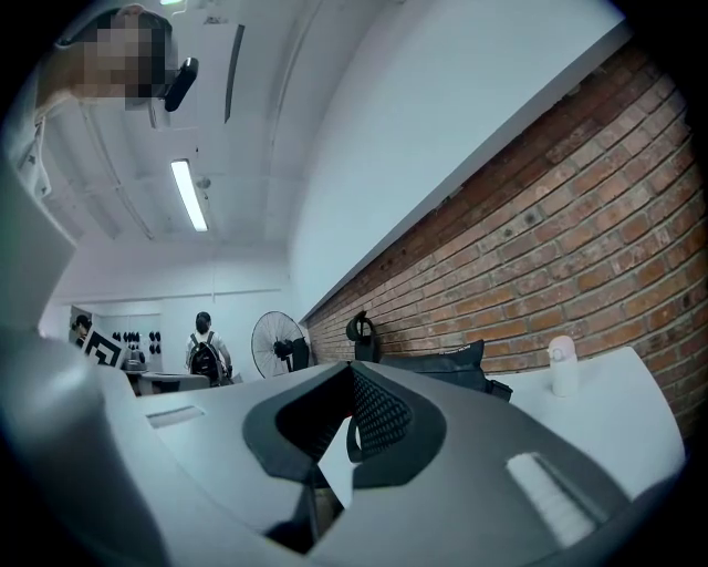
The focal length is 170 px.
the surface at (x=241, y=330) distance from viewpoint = 249.1 cm.
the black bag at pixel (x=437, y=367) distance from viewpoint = 34.3 cm.
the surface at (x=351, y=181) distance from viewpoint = 95.2 cm.
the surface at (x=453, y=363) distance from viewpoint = 31.6 cm.
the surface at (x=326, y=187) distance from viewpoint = 129.3 cm.
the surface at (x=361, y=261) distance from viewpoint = 95.7 cm.
